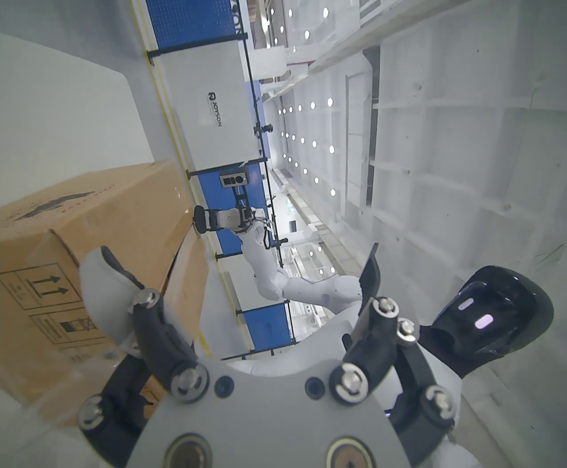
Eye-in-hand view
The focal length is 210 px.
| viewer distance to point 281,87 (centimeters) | 591.0 |
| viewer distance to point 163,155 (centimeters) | 231.2 |
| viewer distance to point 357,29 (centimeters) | 403.2 |
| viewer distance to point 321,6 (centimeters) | 439.9 |
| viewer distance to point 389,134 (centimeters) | 459.7 |
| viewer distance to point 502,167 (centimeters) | 317.9 |
